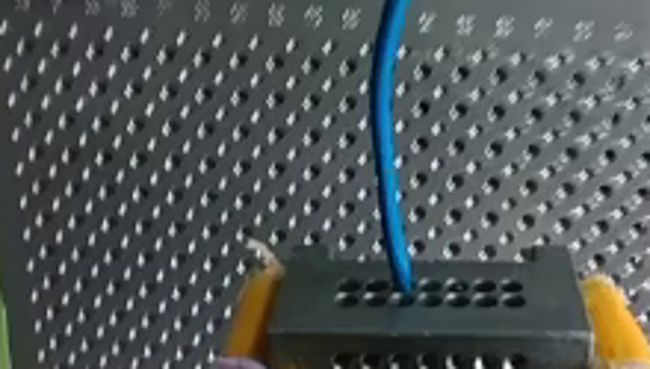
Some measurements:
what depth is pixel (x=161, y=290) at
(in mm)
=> Looks like 543 mm.
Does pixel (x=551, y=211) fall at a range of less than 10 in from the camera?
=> Nope
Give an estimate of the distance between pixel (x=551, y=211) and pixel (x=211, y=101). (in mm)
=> Just about 194 mm.
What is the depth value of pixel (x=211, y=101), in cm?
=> About 49.4 cm from the camera.
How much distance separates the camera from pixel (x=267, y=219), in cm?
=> 51.2 cm from the camera.
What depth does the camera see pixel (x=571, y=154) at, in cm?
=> Pixel (x=571, y=154) sits about 46.3 cm away.
